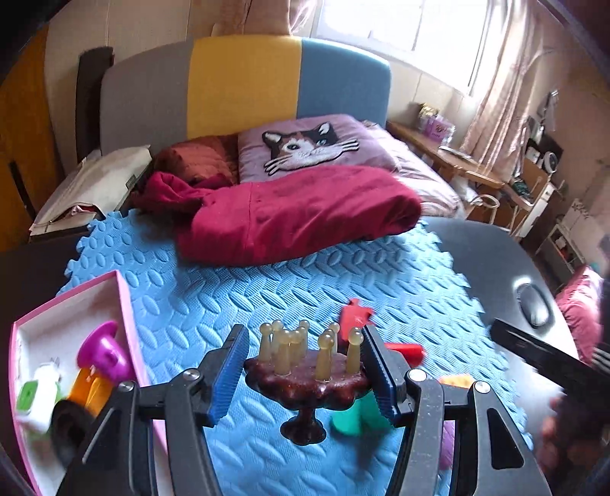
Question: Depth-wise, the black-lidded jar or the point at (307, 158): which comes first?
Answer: No black-lidded jar in view, so I can't say.

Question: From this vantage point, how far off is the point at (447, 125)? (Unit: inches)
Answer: 37.2 inches.

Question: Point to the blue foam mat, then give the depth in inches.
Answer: (289, 282), 9.6 inches

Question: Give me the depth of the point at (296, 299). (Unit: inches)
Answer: 9.1 inches.

